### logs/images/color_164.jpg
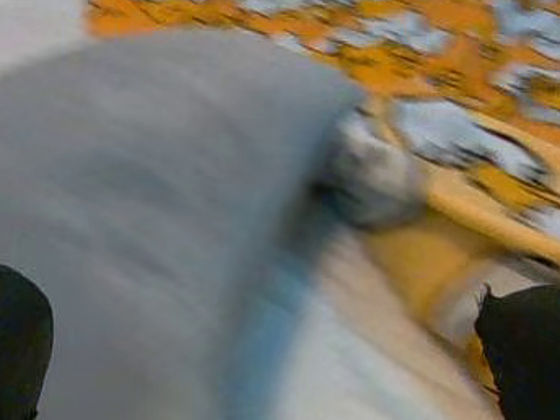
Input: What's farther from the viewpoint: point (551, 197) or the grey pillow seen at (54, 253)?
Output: point (551, 197)
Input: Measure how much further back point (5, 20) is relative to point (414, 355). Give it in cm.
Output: 53.5cm
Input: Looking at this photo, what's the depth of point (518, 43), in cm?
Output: 89.0cm
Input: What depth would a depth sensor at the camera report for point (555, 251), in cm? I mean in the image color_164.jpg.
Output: 34.2cm
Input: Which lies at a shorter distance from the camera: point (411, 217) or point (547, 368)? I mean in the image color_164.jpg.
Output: point (547, 368)
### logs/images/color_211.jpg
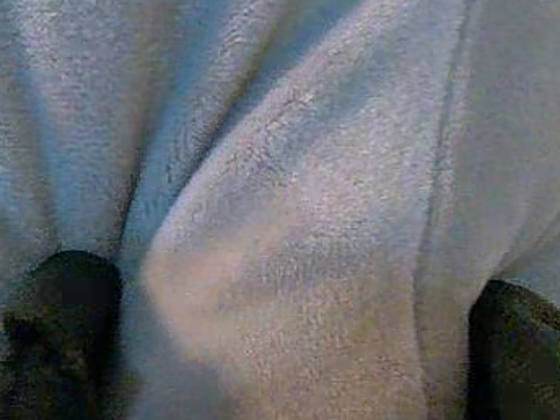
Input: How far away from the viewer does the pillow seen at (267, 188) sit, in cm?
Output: 8.7cm
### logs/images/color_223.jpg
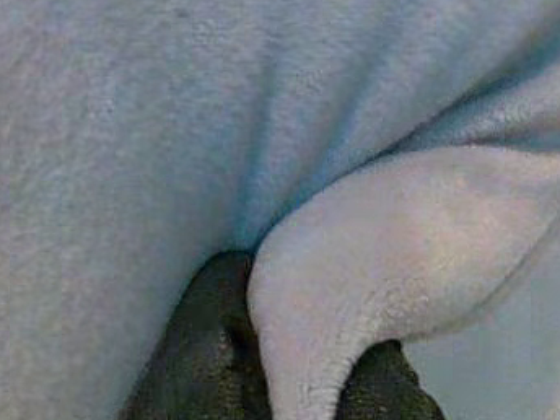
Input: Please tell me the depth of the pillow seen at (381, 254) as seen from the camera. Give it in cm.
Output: 8.3cm
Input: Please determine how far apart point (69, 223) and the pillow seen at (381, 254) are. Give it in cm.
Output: 3.8cm
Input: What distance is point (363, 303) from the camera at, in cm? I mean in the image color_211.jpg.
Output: 8.1cm
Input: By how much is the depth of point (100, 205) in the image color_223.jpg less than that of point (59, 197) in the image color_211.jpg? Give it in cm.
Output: 2.7cm
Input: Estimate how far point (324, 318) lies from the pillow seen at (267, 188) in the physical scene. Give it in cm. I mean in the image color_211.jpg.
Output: 1.8cm
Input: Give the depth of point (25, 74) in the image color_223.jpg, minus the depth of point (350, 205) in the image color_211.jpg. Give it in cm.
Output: -2.1cm
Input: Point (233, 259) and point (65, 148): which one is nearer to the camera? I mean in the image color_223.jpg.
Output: point (65, 148)
